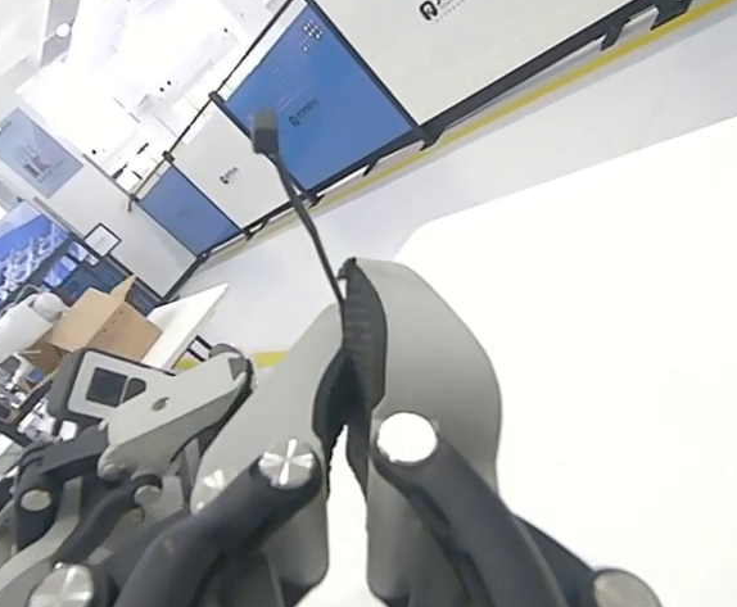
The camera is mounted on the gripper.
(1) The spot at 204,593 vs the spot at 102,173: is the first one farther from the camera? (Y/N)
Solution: N.
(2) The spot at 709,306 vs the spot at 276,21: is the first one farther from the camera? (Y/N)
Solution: N.
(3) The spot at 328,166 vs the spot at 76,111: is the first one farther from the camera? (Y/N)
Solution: N.
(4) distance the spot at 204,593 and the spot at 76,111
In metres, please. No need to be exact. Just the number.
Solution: 6.3
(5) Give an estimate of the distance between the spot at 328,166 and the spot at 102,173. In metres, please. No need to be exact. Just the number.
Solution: 2.4
